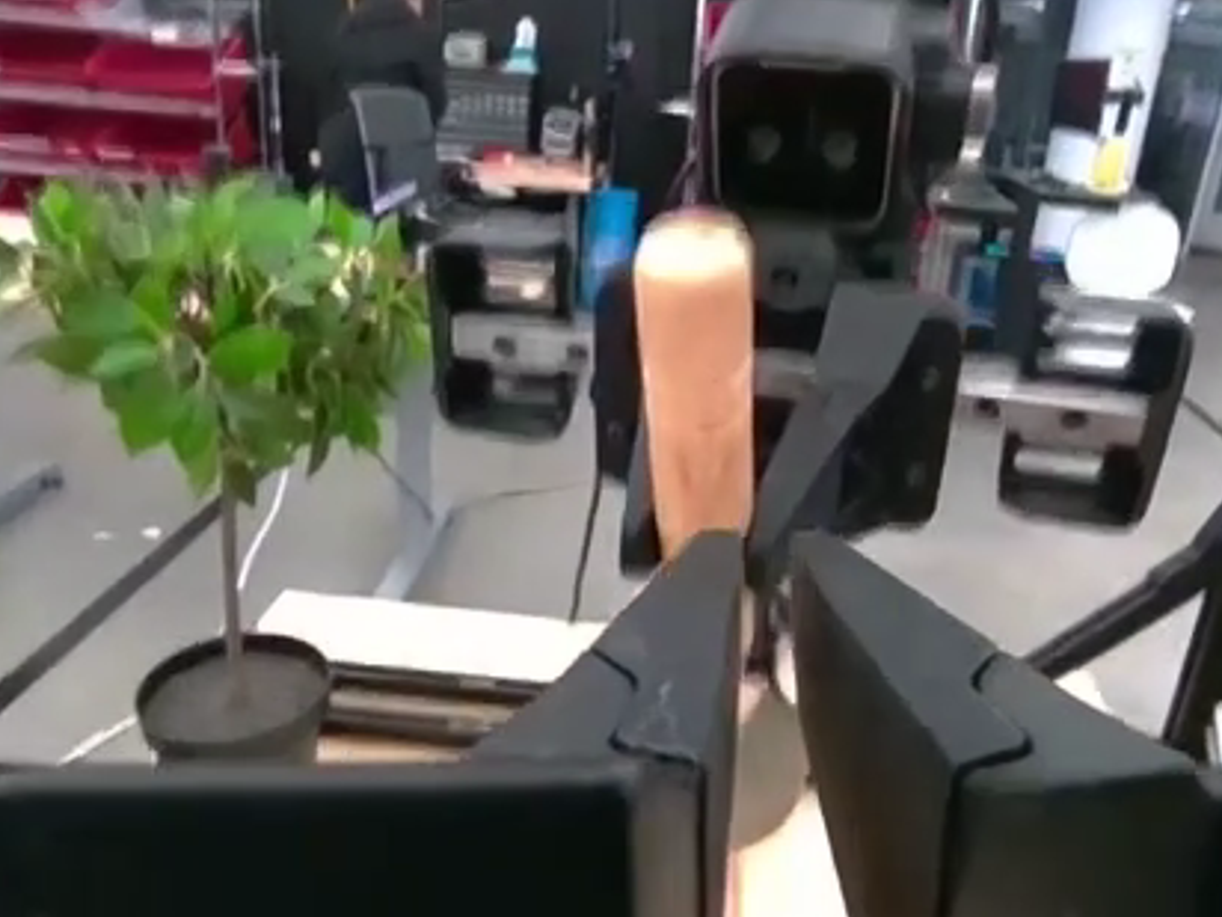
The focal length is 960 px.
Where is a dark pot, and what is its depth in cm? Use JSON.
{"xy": [215, 716], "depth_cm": 61.6}
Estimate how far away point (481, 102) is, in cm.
465.8
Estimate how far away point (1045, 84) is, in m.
3.923
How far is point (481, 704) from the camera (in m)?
0.767
